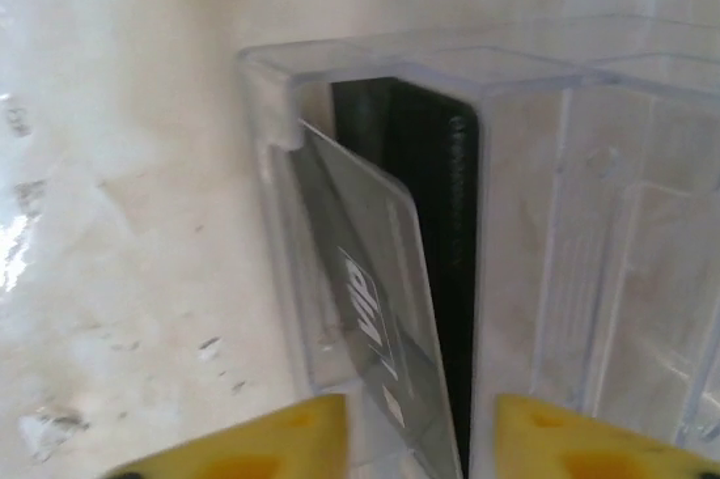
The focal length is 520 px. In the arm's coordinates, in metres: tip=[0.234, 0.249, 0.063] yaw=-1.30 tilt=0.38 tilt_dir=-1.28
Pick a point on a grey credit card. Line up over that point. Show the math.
Grey credit card: pixel (361, 212)
Where the gripper would land: (360, 303)
Error right in the picture ≈ -0.004 m
Error up in the picture ≈ 0.033 m
Picture right, in the arm's axes = (cos(yaw), sin(yaw)) = (cos(-1.30), sin(-1.30)) = (0.267, -0.964)
Picture up, in the arm's axes = (-sin(yaw), cos(yaw)) = (0.964, 0.267)
Move = error right · picture right + error up · picture up = -0.004 · (0.267, -0.964) + 0.033 · (0.964, 0.267) = (0.031, 0.013) m
Goal = tip + move = (0.234, 0.249) + (0.031, 0.013) = (0.265, 0.262) m
Length of the move = √(0.031² + 0.013²) = 0.034 m
Already lined up (within 0.02 m)? 0.034 ≥ 0.02, so no
